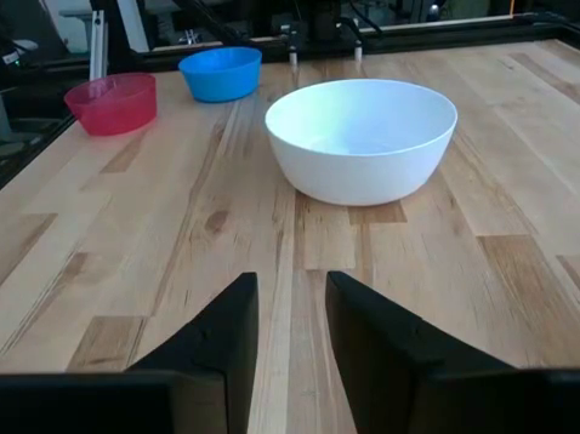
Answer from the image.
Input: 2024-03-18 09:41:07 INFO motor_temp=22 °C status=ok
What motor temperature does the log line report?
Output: 22 °C
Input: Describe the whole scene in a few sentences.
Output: Three bowls, one white, one blue and one red, sit on a light wooden surface with a patchwork of planks. Two black gripper fingers reach in from the bottom of the view. Dark equipment and cables can be seen behind the far edge of the table.
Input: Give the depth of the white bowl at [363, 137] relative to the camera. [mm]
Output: In this image, the depth of the white bowl at [363, 137] is roughly 398 mm.
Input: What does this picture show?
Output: It shows a robot gripper's view of a wooden tabletop with a few colourful bowls on it.
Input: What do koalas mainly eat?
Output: Eucalyptus leaves
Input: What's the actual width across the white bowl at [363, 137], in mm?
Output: From the image, the width of the white bowl at [363, 137] is estimated at 136 mm.
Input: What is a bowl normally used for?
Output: A bowl is normally used for holding food or other small items.
